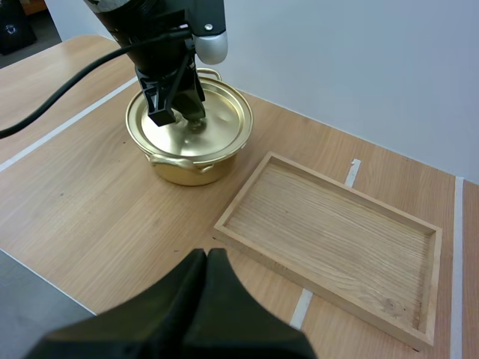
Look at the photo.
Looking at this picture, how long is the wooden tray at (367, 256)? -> 10.1 in
